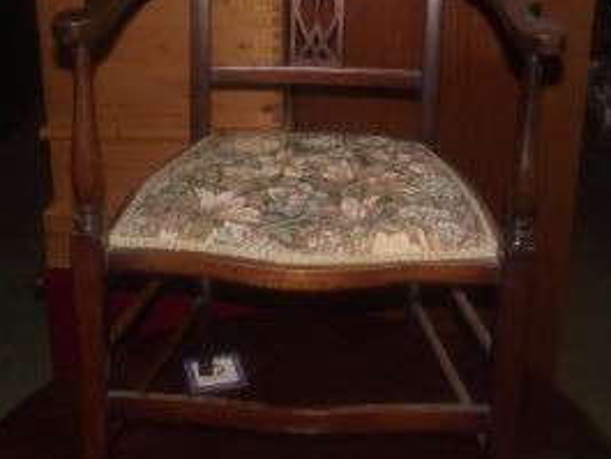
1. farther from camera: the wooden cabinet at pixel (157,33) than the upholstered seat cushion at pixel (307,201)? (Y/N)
Y
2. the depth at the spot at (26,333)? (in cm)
276.9 centimetres
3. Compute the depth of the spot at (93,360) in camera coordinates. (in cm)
169.4 centimetres
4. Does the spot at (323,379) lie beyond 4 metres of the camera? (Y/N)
N
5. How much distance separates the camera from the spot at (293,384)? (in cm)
196.3 centimetres
